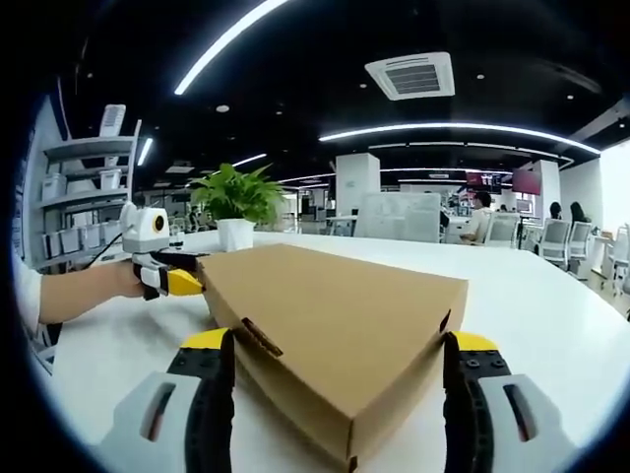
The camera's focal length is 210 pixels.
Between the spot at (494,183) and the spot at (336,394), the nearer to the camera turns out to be the spot at (336,394).
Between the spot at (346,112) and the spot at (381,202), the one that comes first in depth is the spot at (381,202).
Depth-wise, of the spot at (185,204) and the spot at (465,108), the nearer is the spot at (465,108).
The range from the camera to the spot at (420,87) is 1.8 metres.
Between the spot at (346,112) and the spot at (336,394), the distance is 3.7 metres.
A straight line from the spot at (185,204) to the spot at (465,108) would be 7.3 metres long.
